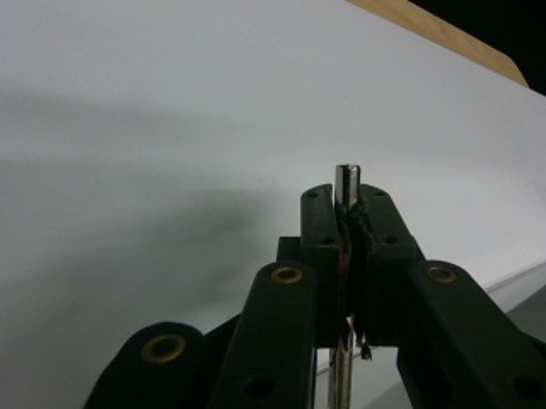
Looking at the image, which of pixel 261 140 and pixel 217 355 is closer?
pixel 217 355

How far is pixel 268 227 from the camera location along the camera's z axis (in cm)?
13.0

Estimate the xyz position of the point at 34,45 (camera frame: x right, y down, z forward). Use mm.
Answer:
(-68, -46, 112)

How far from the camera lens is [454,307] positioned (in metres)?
0.058

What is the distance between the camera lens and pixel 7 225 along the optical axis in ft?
0.297

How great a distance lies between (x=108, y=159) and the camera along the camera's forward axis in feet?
0.359

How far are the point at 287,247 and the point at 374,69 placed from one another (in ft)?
0.571

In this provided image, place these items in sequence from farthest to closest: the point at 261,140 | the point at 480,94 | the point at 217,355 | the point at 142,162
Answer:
the point at 480,94 → the point at 261,140 → the point at 142,162 → the point at 217,355

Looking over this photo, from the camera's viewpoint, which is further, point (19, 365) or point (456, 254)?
point (456, 254)

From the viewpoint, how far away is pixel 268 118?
0.501 ft

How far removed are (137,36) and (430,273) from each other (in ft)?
0.407

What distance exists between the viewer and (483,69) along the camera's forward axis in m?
0.352

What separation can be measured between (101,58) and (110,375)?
104 mm

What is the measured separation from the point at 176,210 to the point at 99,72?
50 mm

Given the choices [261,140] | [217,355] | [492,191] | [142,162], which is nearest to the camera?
[217,355]

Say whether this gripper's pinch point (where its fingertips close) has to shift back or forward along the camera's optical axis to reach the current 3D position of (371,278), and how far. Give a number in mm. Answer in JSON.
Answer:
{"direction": "back", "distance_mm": 35}

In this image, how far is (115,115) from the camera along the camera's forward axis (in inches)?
4.59

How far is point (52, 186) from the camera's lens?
0.099m

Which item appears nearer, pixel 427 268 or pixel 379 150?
pixel 427 268

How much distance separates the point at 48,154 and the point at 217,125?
0.054m

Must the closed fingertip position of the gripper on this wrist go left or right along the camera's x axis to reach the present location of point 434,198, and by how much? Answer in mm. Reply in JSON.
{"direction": "right", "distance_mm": 69}

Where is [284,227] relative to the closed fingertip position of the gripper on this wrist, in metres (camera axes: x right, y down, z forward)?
(-0.016, 0.006, 0.023)

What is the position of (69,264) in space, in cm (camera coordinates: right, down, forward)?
(-4.9, 1.5, 9.3)

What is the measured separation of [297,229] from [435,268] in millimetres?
71

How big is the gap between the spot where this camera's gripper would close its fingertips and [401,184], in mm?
89

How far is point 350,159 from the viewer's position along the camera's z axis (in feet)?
0.563

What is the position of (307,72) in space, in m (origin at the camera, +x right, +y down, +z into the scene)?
(0.018, -0.065, 0.182)
